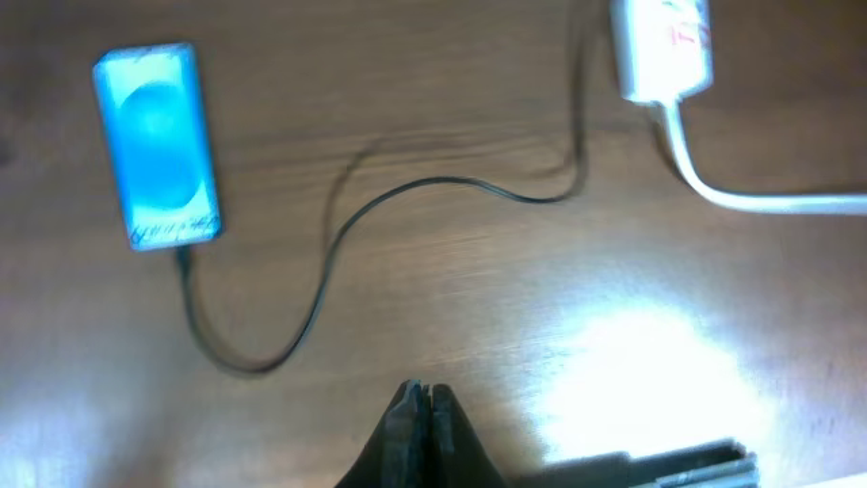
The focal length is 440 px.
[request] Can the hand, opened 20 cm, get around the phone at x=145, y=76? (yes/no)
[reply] yes
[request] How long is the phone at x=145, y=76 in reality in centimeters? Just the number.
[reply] 16.6
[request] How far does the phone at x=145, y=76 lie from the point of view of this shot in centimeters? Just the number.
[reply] 36.3
